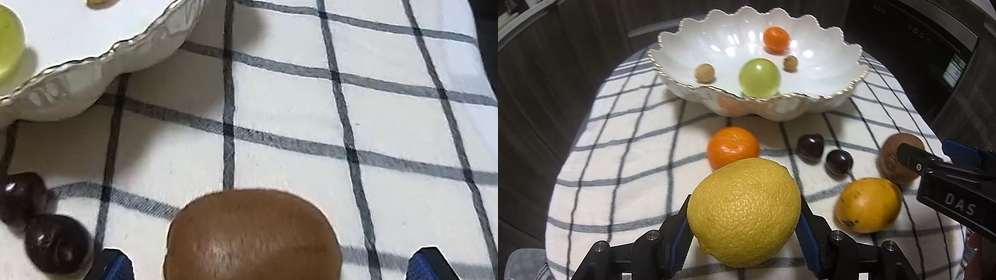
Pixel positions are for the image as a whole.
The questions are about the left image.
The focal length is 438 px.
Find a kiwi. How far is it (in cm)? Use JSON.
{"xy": [254, 265], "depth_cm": 13.2}
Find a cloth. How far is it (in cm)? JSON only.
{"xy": [334, 109], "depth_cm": 23.0}
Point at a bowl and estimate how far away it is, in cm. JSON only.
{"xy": [150, 46], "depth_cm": 18.2}
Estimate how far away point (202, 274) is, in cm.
13.2
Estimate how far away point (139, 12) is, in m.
0.257
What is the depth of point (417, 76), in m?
0.249
